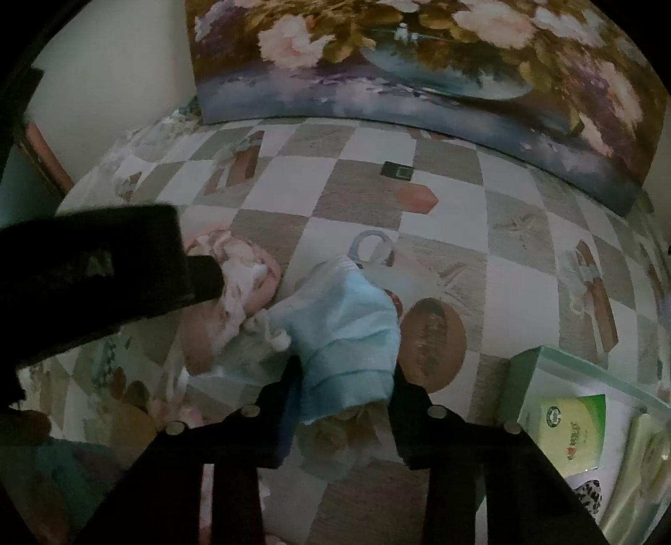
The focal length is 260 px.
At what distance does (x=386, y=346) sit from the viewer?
0.10 metres

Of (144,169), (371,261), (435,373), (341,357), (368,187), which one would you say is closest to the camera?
(341,357)

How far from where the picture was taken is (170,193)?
0.21 meters

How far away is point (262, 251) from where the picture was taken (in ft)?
0.49

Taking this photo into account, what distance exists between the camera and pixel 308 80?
8.03 inches

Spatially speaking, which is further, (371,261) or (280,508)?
(371,261)

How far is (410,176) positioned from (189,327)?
0.609 ft

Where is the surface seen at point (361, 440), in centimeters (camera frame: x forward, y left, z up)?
(11.6, -1.1, -7.4)

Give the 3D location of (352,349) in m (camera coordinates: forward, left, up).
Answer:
(0.102, -0.005, -0.022)

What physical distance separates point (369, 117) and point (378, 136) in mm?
38

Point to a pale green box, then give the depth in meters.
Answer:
[533, 369], 0.090 meters

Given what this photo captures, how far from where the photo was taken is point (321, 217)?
0.569 ft

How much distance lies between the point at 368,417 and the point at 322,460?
0.03 m

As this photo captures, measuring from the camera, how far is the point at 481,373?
122mm

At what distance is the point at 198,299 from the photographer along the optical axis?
3.56 inches

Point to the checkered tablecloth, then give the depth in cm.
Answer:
(361,197), 17.7 cm

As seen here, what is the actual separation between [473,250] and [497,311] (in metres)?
0.04

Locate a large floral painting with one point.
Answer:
(420,63)

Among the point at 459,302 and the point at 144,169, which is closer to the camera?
the point at 459,302

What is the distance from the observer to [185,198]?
204 mm

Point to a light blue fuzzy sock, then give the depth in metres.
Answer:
(348, 327), 0.106 metres
